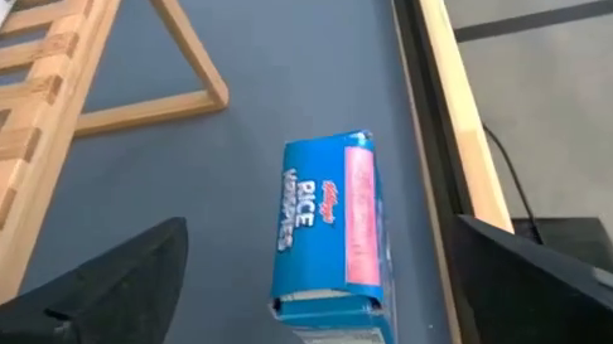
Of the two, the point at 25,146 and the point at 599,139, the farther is the point at 599,139.
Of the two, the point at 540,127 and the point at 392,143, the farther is the point at 540,127.
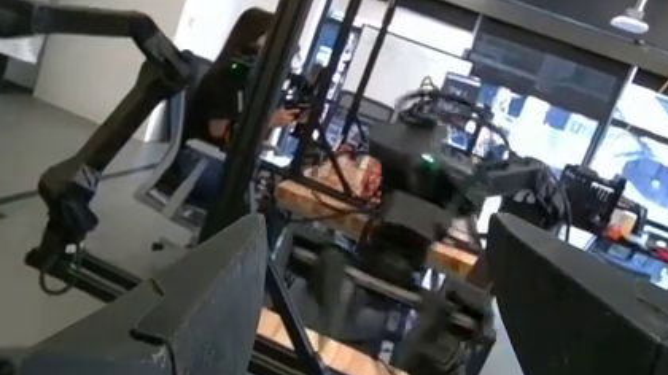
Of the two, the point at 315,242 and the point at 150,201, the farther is the point at 150,201.
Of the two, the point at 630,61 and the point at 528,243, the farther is the point at 630,61.
